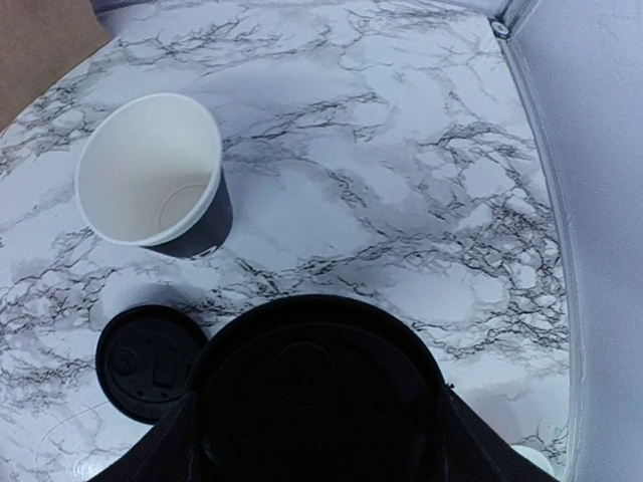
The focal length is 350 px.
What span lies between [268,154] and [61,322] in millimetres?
236

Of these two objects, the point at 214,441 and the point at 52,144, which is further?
the point at 52,144

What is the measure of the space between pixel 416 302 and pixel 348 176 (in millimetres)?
117

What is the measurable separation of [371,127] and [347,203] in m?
0.079

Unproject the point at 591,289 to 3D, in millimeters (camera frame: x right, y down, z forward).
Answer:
(290, 54, 278)

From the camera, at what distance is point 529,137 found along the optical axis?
1.023ft

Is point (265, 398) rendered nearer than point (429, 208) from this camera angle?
Yes

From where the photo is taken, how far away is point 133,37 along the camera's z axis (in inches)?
12.68

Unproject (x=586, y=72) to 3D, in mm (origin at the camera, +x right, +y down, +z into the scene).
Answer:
(311, -188, 277)

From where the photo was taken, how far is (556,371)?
0.820 ft

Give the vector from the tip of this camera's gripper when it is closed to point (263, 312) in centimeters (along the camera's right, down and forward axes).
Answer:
(-1.6, -3.0, 0.6)

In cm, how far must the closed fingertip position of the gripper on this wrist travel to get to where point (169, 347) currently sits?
15.7

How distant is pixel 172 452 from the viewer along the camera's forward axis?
65 mm

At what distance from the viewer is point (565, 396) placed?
0.801 ft

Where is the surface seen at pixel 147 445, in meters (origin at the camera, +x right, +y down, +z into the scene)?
(-0.038, 0.048, 0.064)

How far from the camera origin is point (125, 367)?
0.202 m

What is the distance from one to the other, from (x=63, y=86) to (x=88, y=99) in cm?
5.5

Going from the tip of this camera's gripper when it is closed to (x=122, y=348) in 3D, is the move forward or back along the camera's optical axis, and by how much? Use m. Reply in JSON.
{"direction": "forward", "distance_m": 0.109}

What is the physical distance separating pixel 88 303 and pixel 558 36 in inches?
23.20

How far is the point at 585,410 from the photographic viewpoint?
0.242 m

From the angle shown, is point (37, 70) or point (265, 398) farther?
point (37, 70)

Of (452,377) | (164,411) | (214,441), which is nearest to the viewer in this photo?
(214,441)

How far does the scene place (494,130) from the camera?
310 mm

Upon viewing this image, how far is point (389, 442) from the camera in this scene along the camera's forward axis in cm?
8.1

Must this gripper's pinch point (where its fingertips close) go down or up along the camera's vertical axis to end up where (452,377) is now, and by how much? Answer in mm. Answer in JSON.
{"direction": "down", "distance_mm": 59}

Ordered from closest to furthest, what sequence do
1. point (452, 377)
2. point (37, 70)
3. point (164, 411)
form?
point (164, 411) → point (452, 377) → point (37, 70)

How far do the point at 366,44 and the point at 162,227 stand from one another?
0.901 feet
